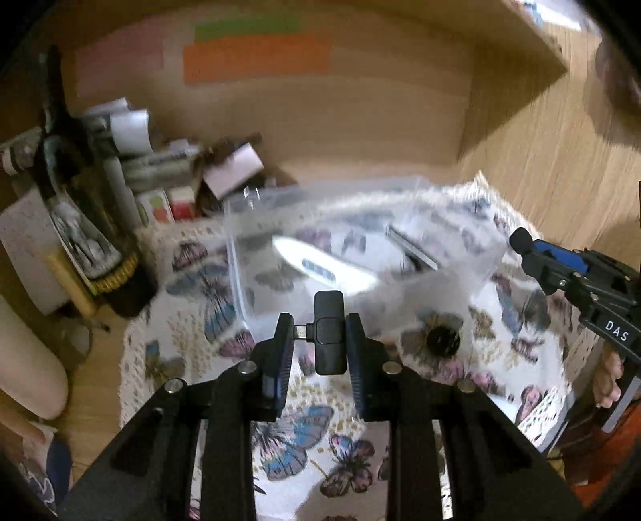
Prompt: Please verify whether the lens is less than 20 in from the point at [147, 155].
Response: yes

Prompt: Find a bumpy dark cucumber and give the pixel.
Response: I don't see the bumpy dark cucumber anywhere in the frame.

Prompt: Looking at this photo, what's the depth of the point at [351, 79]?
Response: Estimated at 11.9 in.

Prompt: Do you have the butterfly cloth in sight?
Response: yes

